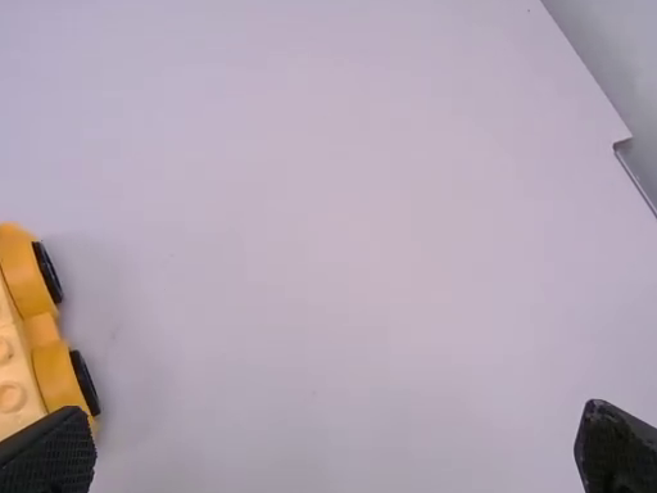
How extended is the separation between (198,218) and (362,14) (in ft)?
0.623

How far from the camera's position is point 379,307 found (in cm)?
25.5

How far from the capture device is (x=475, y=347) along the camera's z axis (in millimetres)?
262

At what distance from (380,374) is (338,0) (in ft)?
0.805

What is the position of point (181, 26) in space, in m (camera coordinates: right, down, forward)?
(-0.085, -0.127, 0.289)

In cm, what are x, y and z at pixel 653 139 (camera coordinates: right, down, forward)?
(25.1, -8.3, 38.4)

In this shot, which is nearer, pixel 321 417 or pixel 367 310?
pixel 321 417

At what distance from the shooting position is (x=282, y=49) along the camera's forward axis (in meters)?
0.305

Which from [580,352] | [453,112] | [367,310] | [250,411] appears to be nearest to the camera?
[250,411]

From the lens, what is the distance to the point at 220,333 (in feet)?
0.746

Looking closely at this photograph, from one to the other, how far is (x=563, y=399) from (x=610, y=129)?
0.215 m

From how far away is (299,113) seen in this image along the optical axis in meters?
0.289

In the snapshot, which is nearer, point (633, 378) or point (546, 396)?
point (546, 396)

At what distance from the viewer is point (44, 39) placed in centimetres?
26.0

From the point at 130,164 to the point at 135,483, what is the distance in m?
0.144

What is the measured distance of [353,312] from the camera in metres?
0.250

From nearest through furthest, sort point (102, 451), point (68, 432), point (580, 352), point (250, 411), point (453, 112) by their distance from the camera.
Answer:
1. point (68, 432)
2. point (102, 451)
3. point (250, 411)
4. point (580, 352)
5. point (453, 112)

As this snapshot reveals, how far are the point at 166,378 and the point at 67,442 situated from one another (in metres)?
0.130

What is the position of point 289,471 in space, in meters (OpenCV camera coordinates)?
(-0.017, 0.096, 0.213)

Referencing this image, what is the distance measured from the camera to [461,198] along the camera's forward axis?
29.9cm

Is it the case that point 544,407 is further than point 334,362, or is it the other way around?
point 544,407

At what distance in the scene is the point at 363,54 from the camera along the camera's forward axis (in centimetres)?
32.2

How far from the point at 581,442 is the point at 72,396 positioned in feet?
0.514
